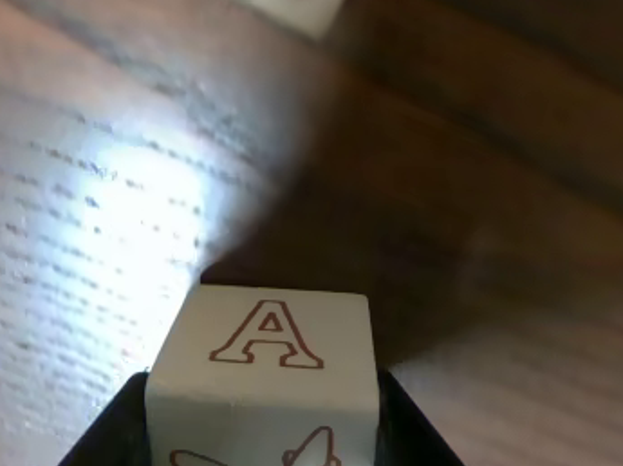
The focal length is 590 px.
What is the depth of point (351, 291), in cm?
10.0
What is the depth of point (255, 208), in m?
0.10
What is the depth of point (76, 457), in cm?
6.6
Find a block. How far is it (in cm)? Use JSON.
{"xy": [264, 383], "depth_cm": 7.8}
